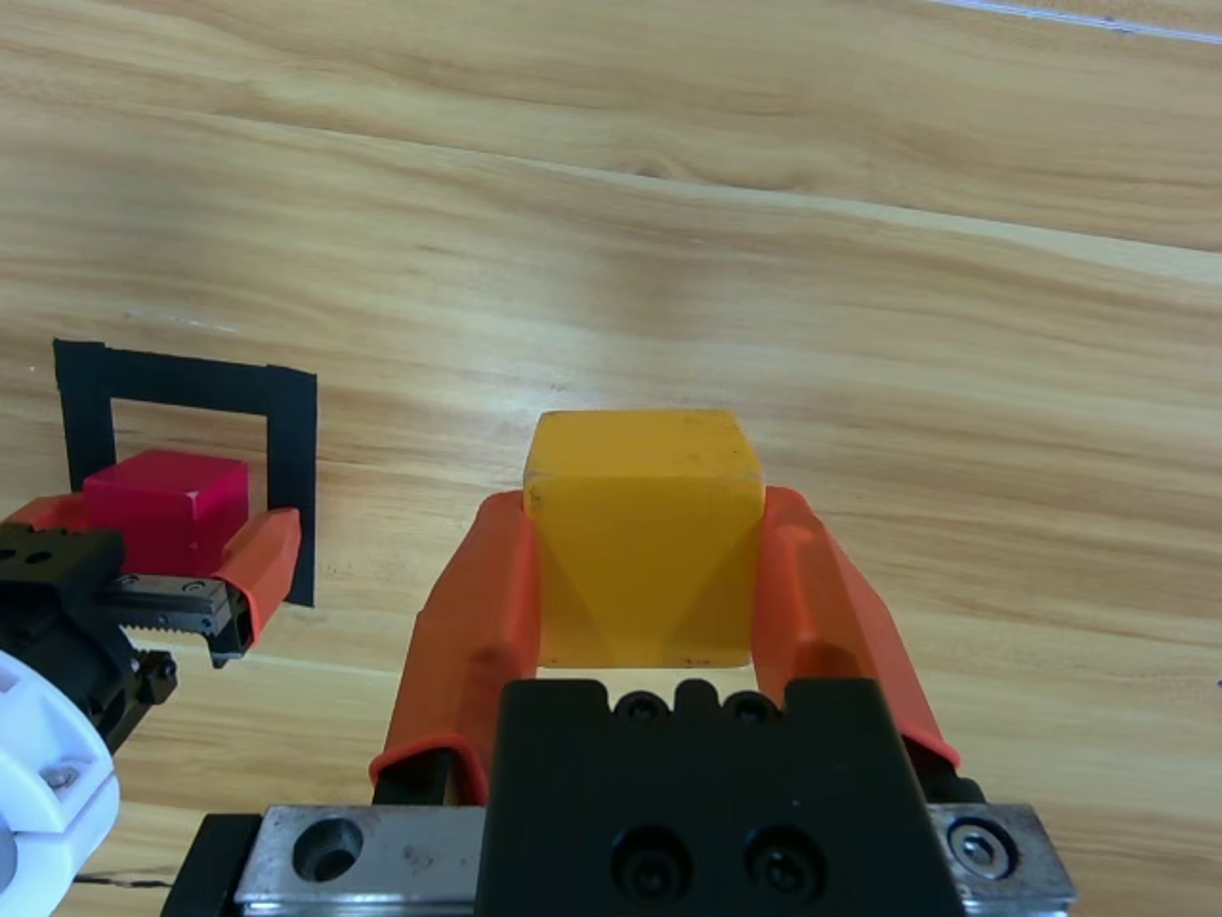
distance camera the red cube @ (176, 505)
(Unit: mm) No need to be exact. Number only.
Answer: 262
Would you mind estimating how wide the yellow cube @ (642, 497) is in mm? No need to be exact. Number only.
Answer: 38
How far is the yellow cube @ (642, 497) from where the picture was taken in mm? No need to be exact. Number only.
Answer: 127
